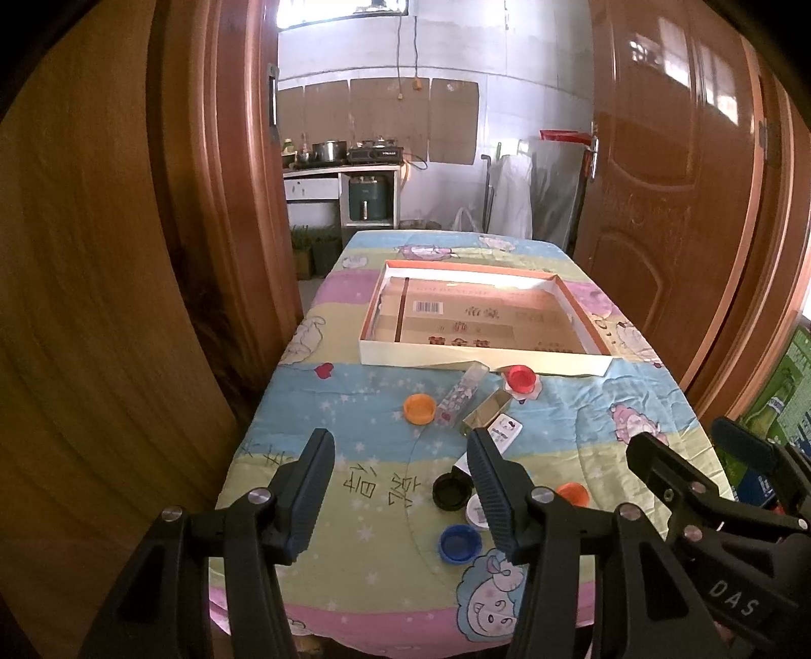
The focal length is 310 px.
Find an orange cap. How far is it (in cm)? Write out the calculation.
Location: (418, 408)
Edge pixels: (403, 409), (435, 409)
Size in the image = 435 − 403 = 32 px
True size ≈ 2.9 cm
Distance = focal length × true size ÷ size in the image = 310 × 2.9 ÷ 32 = 28.1 cm
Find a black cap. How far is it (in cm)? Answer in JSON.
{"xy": [454, 486], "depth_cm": 22.2}
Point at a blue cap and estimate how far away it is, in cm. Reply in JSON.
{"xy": [460, 541], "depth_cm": 19.1}
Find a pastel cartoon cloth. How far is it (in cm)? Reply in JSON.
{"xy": [370, 584], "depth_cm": 16.8}
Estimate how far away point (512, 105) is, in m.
1.567
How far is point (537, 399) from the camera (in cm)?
30.3
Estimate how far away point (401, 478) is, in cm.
23.7
